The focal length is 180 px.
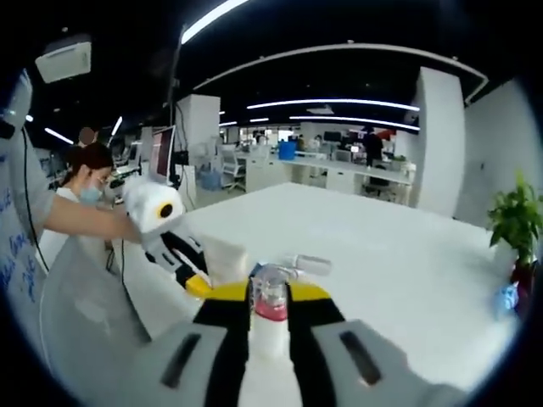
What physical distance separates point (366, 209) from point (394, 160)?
311.4 centimetres

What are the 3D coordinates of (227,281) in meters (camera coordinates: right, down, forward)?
(-0.047, 0.088, 0.182)

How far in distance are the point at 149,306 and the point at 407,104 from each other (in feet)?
16.870

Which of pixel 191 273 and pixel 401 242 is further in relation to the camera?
pixel 401 242

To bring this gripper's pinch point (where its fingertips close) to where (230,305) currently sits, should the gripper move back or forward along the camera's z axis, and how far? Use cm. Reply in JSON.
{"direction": "back", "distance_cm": 5.3}

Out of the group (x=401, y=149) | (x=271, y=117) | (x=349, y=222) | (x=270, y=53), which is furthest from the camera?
(x=271, y=117)

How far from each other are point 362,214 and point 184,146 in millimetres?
4638

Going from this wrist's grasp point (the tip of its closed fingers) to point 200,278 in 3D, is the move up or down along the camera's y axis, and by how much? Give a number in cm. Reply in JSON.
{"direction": "down", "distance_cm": 4.1}

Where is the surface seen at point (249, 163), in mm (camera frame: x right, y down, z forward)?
(-373, -713, 3162)

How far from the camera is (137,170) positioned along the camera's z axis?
1.232 m

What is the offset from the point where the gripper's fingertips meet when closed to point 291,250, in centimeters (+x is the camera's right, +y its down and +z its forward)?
(5.0, 7.9, 35.7)

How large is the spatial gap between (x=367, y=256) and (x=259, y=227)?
37.1 cm

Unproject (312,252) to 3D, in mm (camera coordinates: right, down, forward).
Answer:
(120, 139, 475)

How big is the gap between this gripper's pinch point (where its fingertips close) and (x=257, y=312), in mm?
72

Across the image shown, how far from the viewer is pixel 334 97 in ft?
12.689

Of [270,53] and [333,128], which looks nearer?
[270,53]

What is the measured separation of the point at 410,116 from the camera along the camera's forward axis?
145.62 inches

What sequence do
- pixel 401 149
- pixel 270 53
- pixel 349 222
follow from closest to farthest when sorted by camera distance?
pixel 349 222 → pixel 270 53 → pixel 401 149

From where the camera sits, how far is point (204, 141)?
4.217m

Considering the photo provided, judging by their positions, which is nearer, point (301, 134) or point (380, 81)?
point (380, 81)

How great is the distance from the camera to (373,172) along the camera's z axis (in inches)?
89.09

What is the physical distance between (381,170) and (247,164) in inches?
96.00

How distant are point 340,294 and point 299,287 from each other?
288 millimetres

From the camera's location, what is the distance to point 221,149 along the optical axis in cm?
369.4

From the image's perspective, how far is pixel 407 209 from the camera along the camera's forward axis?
79.3 centimetres

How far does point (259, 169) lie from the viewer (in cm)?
307.0

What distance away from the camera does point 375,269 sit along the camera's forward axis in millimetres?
379
